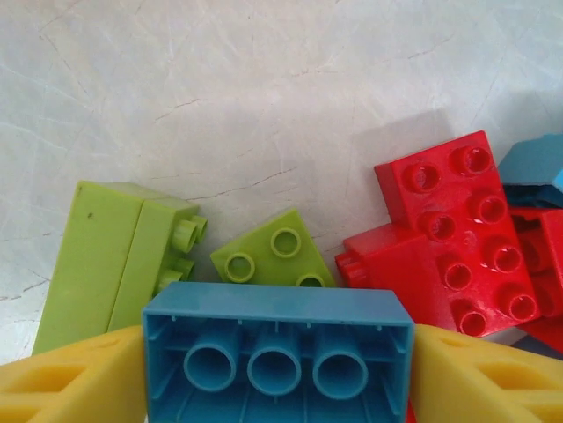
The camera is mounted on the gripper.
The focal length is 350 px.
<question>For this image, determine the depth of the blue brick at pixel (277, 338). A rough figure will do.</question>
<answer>8 centimeters</answer>
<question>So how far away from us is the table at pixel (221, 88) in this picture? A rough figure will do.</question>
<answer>12 centimeters</answer>
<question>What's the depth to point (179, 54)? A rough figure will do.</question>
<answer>12 centimeters</answer>
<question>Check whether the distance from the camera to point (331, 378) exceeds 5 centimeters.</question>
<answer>yep</answer>
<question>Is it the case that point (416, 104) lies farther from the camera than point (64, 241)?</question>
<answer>yep</answer>
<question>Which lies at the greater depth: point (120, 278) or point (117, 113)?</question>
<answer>point (117, 113)</answer>
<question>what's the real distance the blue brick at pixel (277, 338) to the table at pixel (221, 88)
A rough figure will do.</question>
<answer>9 centimeters</answer>
